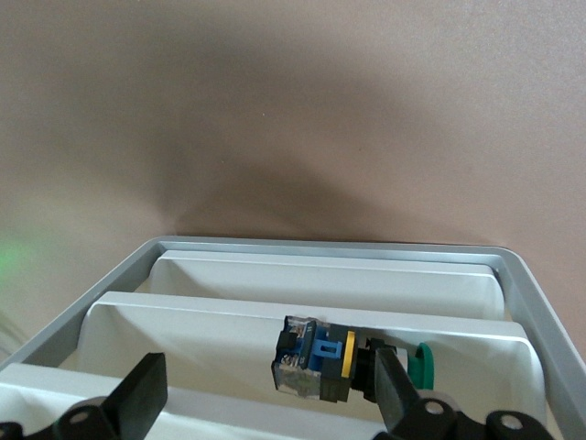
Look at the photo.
Prompt: depth check: the spot at pixel (452, 125) beyond the spot at pixel (113, 177)?
Response: Nope

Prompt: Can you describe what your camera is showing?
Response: Black gripper fingers are near a small blue, black and clear component with a yellow strip and a green part, above white bins in a grey frame on a brownish surface.

Prompt: How far does the green cap at (422, 367) lie from the point of view of this shot? Round it.
Response: 0.17 metres

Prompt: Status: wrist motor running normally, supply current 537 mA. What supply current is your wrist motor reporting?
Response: 537 mA

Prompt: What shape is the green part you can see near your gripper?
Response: The visible green part looks rounded, like the edge of a disc.

Prompt: Tell me which of the spot at pixel (29, 423) and the spot at pixel (424, 203) sits nearer to the lens.
Response: The spot at pixel (29, 423)

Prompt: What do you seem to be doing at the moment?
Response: I seem to be picking up a small component from a white bin or placing it there.

